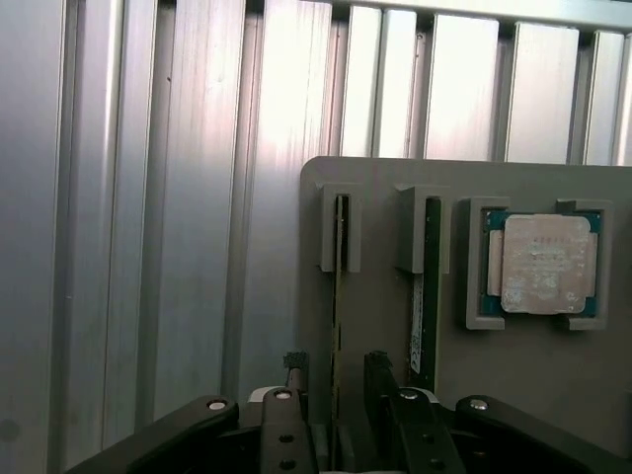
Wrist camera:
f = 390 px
| depth reading for the square silver processor | 167 mm. |
| the square silver processor real width | 48 mm. |
